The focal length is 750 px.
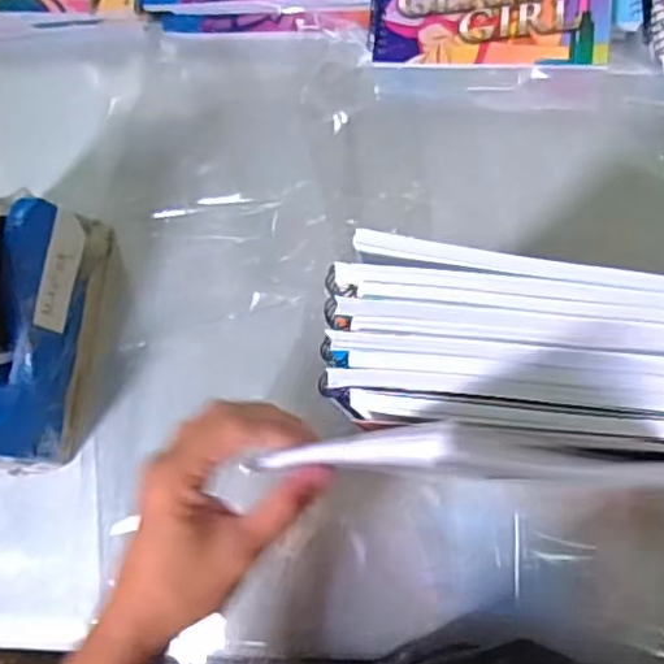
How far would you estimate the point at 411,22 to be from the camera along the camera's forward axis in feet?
1.557

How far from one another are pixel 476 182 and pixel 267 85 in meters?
0.156

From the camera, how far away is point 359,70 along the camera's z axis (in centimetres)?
49.0

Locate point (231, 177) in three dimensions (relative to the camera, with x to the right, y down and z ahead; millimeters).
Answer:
(-66, -104, 512)

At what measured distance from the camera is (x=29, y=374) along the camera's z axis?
0.452 meters

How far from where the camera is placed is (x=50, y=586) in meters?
0.486

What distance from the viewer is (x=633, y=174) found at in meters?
0.454

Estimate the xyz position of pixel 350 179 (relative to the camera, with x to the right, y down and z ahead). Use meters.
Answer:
(0.013, -0.099, 0.489)

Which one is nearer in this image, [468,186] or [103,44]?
[468,186]

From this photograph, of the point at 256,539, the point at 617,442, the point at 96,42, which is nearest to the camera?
the point at 617,442

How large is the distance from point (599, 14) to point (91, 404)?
40.2 cm

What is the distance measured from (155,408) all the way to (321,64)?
0.249 metres

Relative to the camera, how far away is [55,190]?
1.723 feet

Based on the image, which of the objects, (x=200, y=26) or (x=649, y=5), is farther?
(x=200, y=26)

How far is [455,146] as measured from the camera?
0.482m

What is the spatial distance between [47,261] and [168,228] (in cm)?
8.4

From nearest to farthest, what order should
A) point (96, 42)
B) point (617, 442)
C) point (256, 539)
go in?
1. point (617, 442)
2. point (256, 539)
3. point (96, 42)

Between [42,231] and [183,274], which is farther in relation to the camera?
[183,274]

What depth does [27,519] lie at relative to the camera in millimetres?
494

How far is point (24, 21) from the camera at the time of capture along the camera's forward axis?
534 millimetres

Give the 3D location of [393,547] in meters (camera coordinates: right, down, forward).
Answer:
(0.037, 0.129, 0.452)

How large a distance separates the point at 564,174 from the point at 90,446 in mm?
346

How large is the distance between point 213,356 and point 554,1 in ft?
1.018
